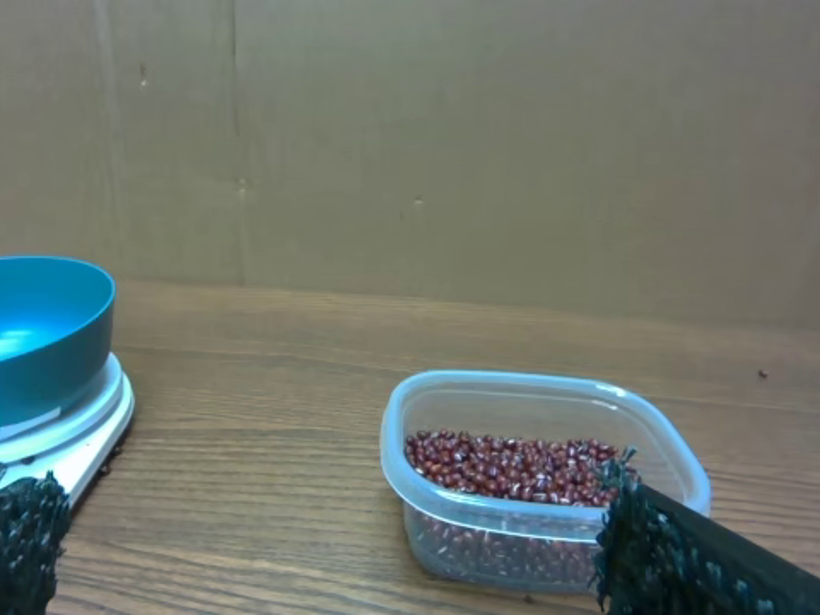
[request] Name the horizontal side of the blue bowl near x=9, y=308, as seen in the picture, where the gripper is.
[reply] right
[request] Is advancing the gripper 60 centimetres enough to take its fingertips past the blue bowl near x=9, y=308? True or false?
[reply] True.
